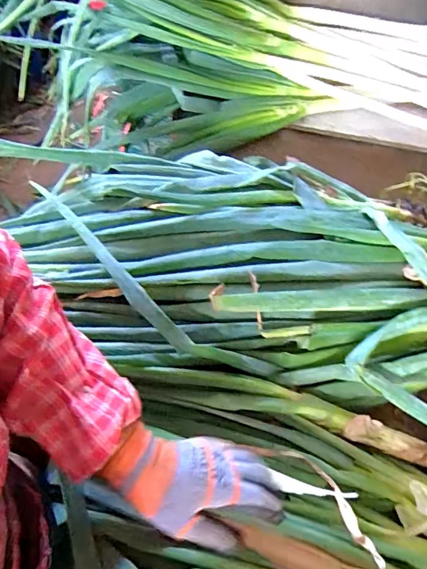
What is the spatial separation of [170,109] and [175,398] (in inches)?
21.50

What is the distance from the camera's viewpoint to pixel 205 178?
0.63m

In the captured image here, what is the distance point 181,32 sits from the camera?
2.499 ft

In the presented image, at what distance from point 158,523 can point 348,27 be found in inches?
37.20

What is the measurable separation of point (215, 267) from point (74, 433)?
0.857ft

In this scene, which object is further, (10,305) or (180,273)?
(180,273)

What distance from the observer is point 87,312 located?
0.54 m

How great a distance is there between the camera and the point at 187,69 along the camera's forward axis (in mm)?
756

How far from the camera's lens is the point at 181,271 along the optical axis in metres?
0.54

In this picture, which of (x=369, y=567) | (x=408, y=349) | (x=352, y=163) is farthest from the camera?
(x=352, y=163)

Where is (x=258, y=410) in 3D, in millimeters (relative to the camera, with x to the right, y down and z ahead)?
(57, 157, 527)

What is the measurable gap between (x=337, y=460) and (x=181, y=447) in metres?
0.22

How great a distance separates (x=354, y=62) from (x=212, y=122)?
322 mm

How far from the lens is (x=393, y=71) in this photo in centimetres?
82.9

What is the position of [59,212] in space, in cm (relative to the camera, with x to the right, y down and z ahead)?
(-21.8, -10.3, 60.3)

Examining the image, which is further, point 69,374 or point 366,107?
point 366,107

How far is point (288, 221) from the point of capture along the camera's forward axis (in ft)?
1.91

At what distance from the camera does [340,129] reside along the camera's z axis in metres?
0.79

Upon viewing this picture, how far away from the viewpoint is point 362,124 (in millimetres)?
794

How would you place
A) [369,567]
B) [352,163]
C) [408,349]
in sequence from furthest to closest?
[352,163] → [408,349] → [369,567]

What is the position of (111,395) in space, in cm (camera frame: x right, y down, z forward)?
(-9.2, 9.9, 38.5)

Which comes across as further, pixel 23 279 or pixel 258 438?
pixel 258 438

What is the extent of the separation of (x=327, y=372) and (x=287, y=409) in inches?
2.69
